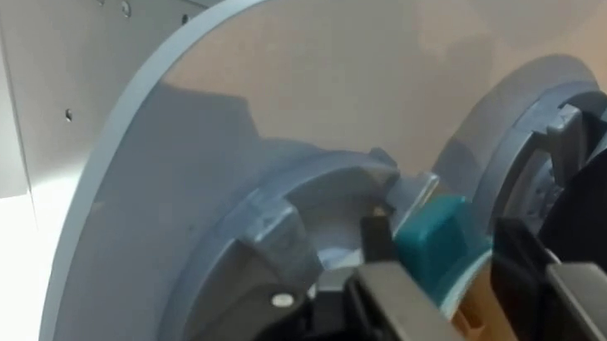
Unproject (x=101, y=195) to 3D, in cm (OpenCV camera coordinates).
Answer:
(-5.6, 0.7, 17.4)

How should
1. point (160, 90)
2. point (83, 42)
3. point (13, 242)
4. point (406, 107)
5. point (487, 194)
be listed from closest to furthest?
point (160, 90) → point (406, 107) → point (487, 194) → point (83, 42) → point (13, 242)

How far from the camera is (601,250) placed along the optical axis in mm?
254

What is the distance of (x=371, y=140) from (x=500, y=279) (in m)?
0.091

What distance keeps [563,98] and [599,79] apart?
0.053 meters

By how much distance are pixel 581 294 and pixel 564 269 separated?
0.012 metres

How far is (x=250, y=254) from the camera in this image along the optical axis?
0.198 meters

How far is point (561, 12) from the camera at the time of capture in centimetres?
28.9

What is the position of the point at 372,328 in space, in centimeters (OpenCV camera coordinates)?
(1.3, 2.9, 11.1)

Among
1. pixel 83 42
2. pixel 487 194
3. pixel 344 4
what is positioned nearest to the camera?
pixel 344 4

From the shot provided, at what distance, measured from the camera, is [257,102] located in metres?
0.196

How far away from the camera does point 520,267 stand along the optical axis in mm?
146

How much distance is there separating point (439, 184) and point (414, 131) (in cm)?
3.1

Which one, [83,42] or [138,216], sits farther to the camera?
[83,42]

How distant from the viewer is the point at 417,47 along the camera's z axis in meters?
0.234

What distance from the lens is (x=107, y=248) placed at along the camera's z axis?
7.16 inches

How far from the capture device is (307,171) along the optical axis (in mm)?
212

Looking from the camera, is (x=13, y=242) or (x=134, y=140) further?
(x=13, y=242)

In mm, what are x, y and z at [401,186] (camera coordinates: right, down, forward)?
(38, 6, 235)

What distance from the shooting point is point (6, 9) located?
0.472 m

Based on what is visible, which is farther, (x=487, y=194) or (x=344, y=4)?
(x=487, y=194)

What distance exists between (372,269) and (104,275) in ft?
0.306

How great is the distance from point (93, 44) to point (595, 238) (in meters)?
0.270
